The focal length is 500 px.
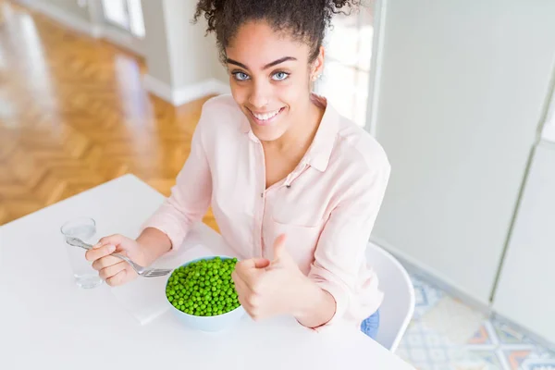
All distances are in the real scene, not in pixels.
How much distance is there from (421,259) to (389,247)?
0.54 feet

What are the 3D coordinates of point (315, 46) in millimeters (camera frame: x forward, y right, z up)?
(996, 76, 275)

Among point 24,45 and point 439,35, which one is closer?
point 439,35

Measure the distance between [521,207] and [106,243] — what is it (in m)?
1.41

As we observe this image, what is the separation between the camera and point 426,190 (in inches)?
80.1

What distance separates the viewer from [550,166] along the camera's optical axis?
5.40 feet

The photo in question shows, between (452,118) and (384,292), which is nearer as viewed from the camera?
(384,292)

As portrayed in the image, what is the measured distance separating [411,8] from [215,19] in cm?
106

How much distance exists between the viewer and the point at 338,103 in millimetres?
2572

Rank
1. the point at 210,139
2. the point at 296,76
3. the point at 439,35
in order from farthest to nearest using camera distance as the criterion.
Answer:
the point at 439,35
the point at 210,139
the point at 296,76

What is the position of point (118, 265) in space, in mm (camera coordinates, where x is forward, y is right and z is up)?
(1043, -331, -167)

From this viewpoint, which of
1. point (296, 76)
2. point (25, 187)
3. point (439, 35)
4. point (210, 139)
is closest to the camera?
point (296, 76)

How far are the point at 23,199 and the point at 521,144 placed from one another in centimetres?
247

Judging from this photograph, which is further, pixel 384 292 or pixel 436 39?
pixel 436 39

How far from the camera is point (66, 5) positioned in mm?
5145

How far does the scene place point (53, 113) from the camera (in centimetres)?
362

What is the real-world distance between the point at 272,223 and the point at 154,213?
12.3 inches

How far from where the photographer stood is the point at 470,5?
1647 millimetres

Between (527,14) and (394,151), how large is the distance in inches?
28.7

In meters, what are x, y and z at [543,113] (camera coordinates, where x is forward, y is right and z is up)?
(1.60, 0.85, 0.23)

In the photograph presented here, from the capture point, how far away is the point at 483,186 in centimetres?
185

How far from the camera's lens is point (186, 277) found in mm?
1002

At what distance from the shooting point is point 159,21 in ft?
11.4
